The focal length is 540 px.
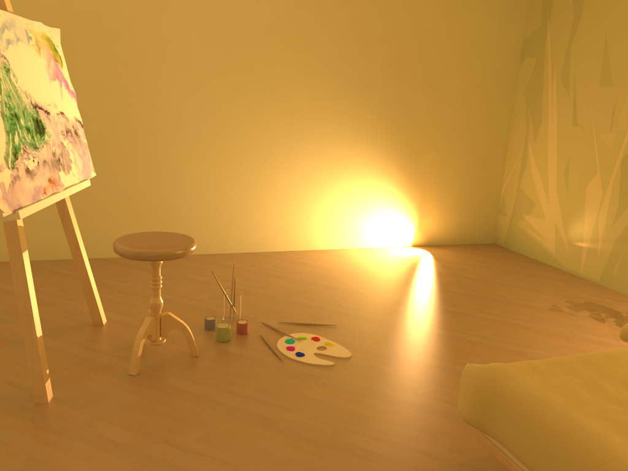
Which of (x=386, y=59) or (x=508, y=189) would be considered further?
(x=508, y=189)

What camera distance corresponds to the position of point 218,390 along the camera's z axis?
2.23m

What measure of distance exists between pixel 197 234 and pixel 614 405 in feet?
10.4

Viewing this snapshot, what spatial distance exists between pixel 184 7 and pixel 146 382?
8.56ft

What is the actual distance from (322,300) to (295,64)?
1.83m

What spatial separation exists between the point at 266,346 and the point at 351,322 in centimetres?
57

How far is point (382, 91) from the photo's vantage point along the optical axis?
434 centimetres

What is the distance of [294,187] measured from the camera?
14.0 ft

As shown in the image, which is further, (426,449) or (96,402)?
(96,402)

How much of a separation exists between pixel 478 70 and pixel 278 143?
6.07ft

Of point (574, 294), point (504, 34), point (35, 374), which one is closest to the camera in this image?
point (35, 374)

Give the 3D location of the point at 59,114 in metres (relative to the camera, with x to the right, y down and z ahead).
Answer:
(-1.15, -0.55, 2.46)

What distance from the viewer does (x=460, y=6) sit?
173 inches

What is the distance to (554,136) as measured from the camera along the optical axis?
4379 millimetres

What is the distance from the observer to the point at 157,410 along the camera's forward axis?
81.1 inches

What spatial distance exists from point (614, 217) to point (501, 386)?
287cm

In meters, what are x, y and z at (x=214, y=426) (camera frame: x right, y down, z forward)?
(-0.36, 0.70, 1.98)

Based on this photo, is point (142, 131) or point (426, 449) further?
point (142, 131)

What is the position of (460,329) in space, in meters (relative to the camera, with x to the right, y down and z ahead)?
(0.82, 0.52, 3.02)

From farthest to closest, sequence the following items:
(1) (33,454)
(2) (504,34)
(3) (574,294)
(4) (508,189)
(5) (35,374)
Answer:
1. (4) (508,189)
2. (2) (504,34)
3. (3) (574,294)
4. (5) (35,374)
5. (1) (33,454)

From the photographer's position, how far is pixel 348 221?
452 centimetres

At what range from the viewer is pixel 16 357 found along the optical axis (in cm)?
239

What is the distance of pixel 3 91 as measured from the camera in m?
1.96
